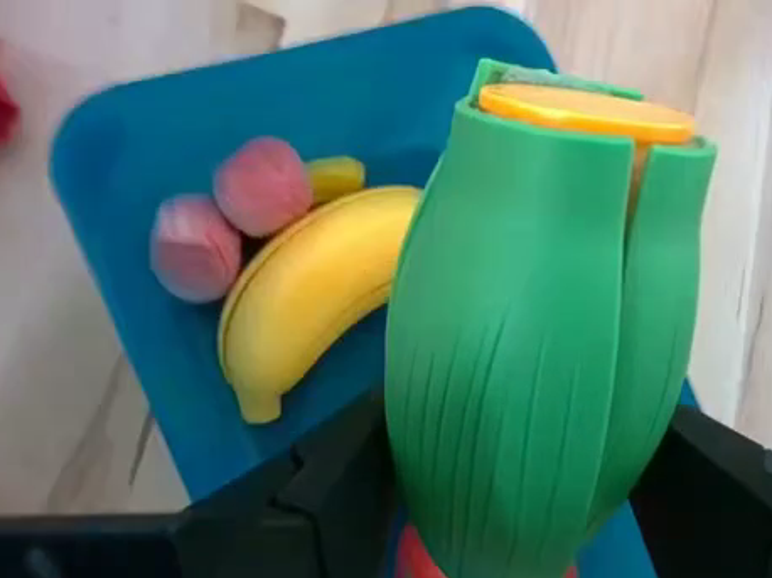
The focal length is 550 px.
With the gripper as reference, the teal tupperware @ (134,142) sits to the left.
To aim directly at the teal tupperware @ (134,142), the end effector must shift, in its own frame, up.
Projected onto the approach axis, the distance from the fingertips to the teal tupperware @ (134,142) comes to 7.0 cm.
